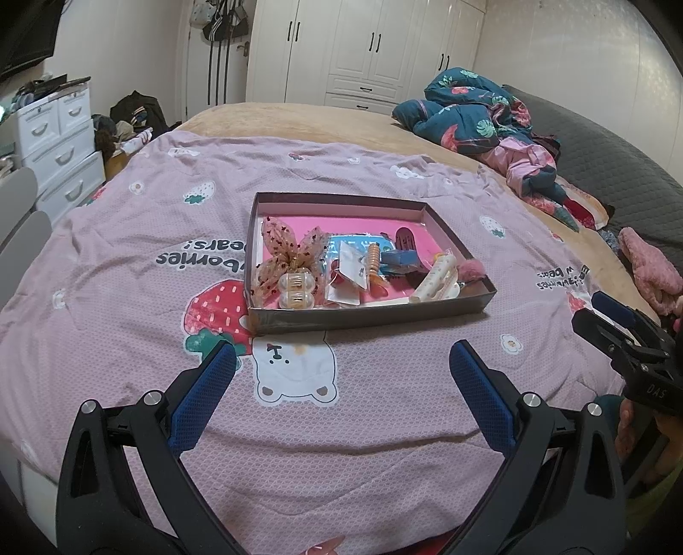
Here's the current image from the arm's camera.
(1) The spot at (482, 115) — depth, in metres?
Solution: Looks like 0.985 m.
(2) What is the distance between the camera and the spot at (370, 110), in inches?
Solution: About 93.9 in from the camera.
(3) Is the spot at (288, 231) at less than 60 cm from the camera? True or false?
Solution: True
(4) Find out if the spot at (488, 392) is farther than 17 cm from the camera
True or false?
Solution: False
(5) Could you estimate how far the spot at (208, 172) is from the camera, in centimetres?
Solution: Its depth is about 46.3 cm.
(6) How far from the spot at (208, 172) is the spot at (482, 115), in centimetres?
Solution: approx 123.4 cm
